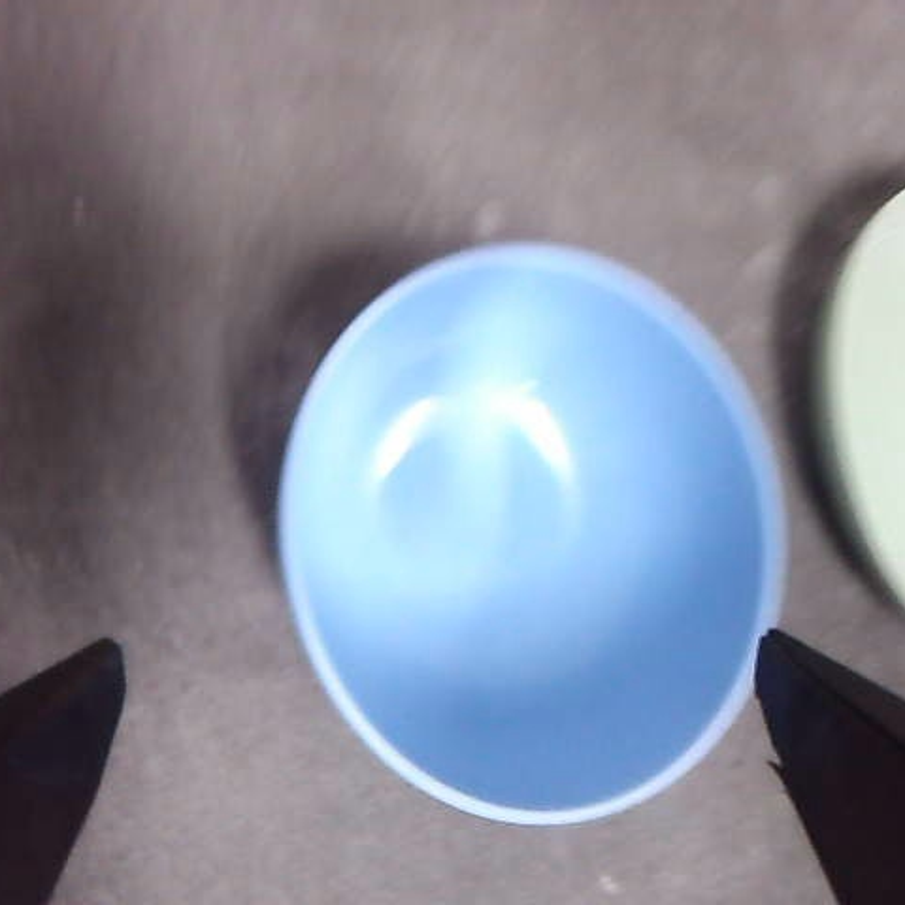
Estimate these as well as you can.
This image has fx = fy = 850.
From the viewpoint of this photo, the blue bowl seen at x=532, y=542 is twenty-six centimetres away.
